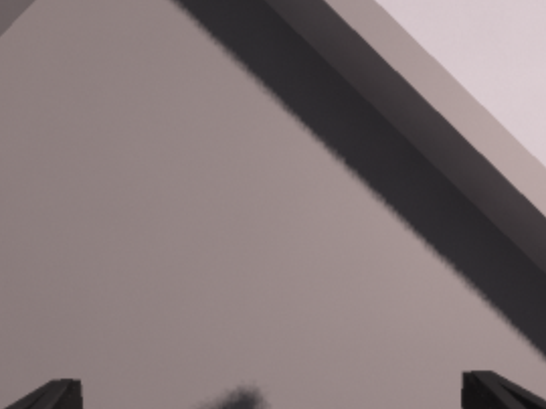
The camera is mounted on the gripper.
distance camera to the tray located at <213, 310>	162 mm
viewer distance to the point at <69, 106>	164 mm
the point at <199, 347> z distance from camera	162 mm
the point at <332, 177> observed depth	167 mm
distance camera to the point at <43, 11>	165 mm
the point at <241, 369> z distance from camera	162 mm
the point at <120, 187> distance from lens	163 mm
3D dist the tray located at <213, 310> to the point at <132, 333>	21 mm
